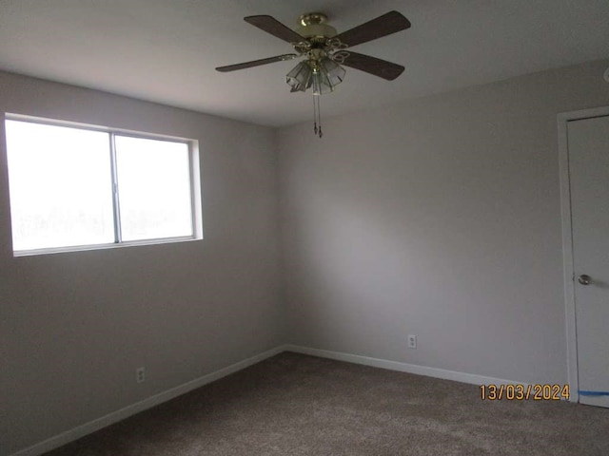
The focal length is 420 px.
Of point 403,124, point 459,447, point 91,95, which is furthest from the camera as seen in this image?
point 403,124

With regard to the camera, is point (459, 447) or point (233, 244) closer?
point (459, 447)

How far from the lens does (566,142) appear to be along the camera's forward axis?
3127mm

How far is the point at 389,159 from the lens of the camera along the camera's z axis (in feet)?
13.0

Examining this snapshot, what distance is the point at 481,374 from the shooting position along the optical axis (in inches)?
140

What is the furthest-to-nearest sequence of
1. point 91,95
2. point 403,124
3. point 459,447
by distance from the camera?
point 403,124 → point 91,95 → point 459,447

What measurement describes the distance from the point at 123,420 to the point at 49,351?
0.80 meters

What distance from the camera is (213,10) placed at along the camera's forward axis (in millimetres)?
2008

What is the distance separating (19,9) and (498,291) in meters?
3.58

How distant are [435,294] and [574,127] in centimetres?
170

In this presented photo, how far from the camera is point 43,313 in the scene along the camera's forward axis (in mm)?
2789

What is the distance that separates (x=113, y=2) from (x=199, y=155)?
204cm

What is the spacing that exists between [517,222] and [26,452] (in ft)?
12.5

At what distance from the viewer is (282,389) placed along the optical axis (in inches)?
144

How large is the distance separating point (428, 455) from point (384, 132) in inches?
106

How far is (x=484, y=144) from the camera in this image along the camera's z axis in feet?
11.3

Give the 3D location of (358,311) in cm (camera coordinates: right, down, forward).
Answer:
(54, 83, 422)

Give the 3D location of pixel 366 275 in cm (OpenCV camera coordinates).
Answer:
(61, 47, 415)

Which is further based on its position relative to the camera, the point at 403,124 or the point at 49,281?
the point at 403,124

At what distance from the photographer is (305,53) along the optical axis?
6.85ft

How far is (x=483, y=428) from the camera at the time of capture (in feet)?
9.30

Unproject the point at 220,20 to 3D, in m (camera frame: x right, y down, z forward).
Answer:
(-0.42, -1.04, 2.11)

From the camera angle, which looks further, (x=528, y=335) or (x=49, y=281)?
(x=528, y=335)
